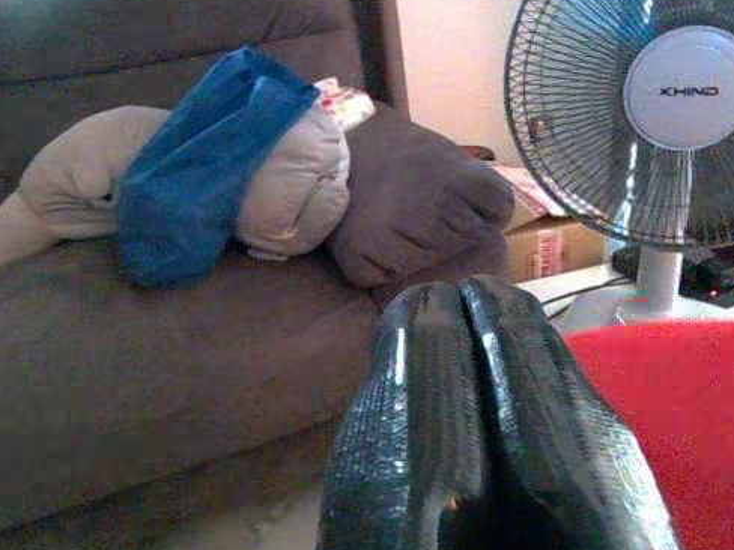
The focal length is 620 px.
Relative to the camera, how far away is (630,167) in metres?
0.580

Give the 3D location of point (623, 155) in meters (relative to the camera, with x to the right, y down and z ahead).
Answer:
(0.251, -0.117, 0.575)

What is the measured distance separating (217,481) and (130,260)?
0.363 metres

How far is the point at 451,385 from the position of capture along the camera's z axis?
0.067m

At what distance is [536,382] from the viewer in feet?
0.215

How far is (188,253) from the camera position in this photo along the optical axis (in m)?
0.908

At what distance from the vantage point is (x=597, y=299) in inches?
33.97

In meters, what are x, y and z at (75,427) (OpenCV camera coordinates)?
(-0.386, 0.203, 0.840)

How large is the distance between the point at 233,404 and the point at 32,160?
0.680m

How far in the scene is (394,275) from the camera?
87.5 cm

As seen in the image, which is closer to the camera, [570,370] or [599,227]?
[570,370]

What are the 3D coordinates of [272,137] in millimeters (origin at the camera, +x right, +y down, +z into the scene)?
(-139, -206, 919)

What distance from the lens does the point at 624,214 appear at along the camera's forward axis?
2.043 ft

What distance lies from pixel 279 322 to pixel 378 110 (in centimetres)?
55.3

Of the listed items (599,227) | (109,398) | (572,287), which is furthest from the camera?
(572,287)

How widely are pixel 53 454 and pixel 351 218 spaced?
1.684 ft

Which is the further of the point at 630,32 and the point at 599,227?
the point at 599,227

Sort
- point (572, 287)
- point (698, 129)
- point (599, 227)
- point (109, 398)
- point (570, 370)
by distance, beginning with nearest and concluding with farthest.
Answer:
point (570, 370)
point (698, 129)
point (599, 227)
point (109, 398)
point (572, 287)

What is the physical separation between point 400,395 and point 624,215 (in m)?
0.624

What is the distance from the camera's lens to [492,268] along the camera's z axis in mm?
938

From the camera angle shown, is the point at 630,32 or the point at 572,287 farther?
the point at 572,287

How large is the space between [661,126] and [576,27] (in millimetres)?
142

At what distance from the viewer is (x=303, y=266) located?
964 millimetres
